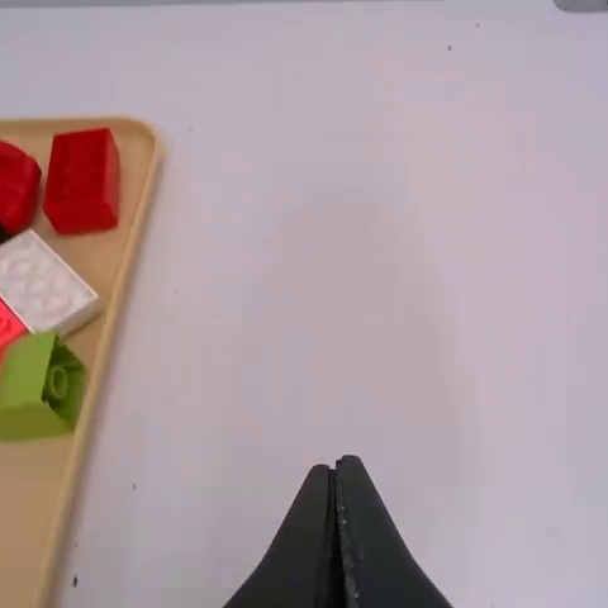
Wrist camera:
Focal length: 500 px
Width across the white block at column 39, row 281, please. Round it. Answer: Somewhere near 3 centimetres.
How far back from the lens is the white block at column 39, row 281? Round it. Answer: 23 centimetres.
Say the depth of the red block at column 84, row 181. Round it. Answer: About 25 centimetres from the camera.
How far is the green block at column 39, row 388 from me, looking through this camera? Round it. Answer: Roughly 18 centimetres.
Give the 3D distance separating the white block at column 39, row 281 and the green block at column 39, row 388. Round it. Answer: ~7 centimetres
